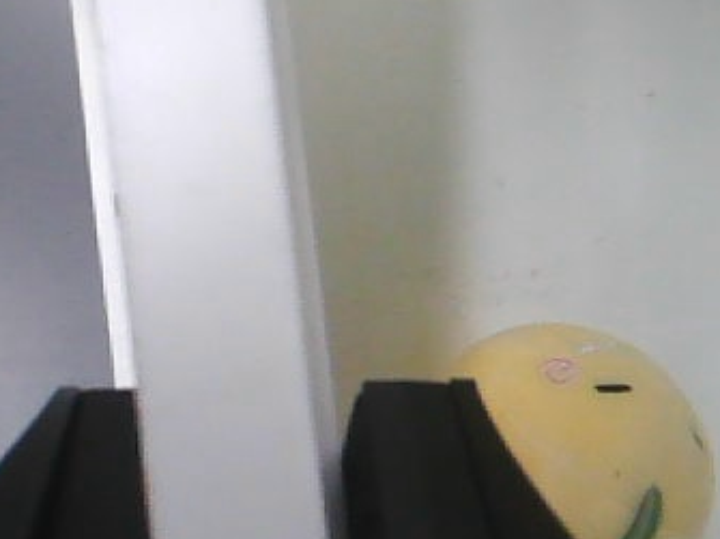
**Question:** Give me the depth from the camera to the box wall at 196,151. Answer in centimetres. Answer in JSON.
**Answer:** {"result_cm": 7.9}

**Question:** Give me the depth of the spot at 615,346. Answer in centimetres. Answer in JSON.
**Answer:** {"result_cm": 27.5}

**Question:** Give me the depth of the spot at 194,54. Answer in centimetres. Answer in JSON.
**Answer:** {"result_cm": 7.9}

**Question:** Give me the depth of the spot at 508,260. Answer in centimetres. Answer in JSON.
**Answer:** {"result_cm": 31.7}

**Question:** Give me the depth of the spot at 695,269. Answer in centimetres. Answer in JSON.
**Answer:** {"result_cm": 33.5}

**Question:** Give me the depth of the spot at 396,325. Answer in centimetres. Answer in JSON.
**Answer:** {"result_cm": 30.6}

